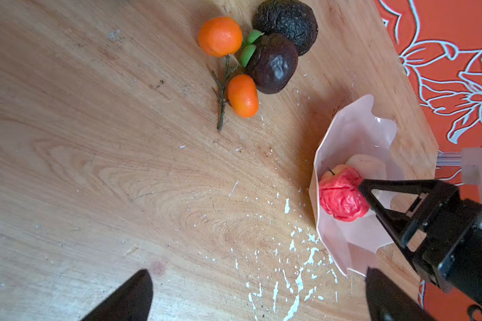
**Question:** Point the gripper at the dark maroon fruit seen at column 273, row 63: going by the camera picture, up or down?
**Answer:** up

**Question:** How far do the fingertips need to slide left or right to match up with the red apple seen at column 342, row 200? (in inches)
**Answer:** right 4.7

**Question:** What's the camera depth reading for the red apple seen at column 342, row 200? (in inches)
**Answer:** 11.8

**Question:** How far apart sideways are the gripper tips and the dark maroon fruit seen at column 273, row 63, and in what direction? (in inches)
**Answer:** right 0.7

**Question:** how much further does the gripper need to advance to be level with the dark maroon fruit seen at column 273, row 63
(in inches)
**Answer:** 7.1

